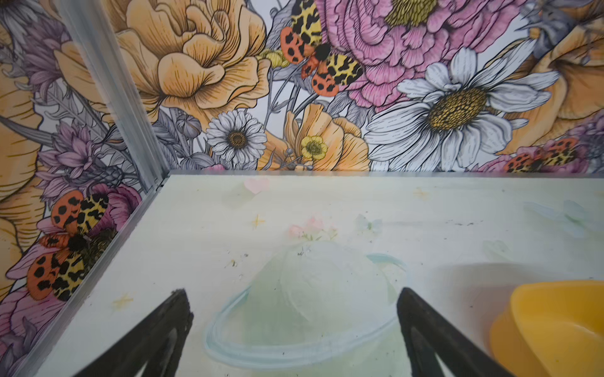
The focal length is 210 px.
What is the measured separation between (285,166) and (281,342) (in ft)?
1.095

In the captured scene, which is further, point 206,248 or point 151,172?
point 151,172

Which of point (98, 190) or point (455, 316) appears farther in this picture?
point (98, 190)

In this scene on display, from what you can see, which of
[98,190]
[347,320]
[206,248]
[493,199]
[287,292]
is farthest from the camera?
[493,199]

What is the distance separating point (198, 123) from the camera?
0.445 metres

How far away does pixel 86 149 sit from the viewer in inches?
13.32

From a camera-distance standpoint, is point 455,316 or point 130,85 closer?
point 455,316

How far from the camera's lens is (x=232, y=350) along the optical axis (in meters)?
0.236

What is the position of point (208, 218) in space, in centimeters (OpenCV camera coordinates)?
(-15.8, 6.1, 38.2)

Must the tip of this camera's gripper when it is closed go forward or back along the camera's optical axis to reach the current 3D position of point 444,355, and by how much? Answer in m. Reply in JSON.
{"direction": "back", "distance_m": 0.026}

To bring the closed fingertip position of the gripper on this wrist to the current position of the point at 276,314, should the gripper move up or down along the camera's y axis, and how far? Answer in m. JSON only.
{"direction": "down", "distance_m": 0.103}

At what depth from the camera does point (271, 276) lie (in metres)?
0.301

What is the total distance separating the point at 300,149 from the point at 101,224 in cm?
38.9

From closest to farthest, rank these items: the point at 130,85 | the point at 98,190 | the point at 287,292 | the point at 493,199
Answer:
the point at 287,292 → the point at 98,190 → the point at 130,85 → the point at 493,199

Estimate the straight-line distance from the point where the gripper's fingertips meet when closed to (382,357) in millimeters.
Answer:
213

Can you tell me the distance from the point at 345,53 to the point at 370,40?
4.4 cm

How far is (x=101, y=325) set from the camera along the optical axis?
0.252 metres

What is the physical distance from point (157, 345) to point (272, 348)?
20.6 cm

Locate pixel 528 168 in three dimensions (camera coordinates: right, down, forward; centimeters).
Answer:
(55.0, -3.0, 49.9)

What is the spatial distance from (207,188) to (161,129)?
15.6cm

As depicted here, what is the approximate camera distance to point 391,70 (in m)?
0.387

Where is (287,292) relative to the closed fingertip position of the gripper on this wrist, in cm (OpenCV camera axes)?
(-1.1, 8.7, 19.0)

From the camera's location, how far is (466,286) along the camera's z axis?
295mm

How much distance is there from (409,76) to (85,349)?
592mm

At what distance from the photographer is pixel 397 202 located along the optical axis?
423mm

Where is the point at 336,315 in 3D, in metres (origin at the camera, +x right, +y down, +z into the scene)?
(0.050, 0.155, 0.264)

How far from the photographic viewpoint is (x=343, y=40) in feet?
1.183
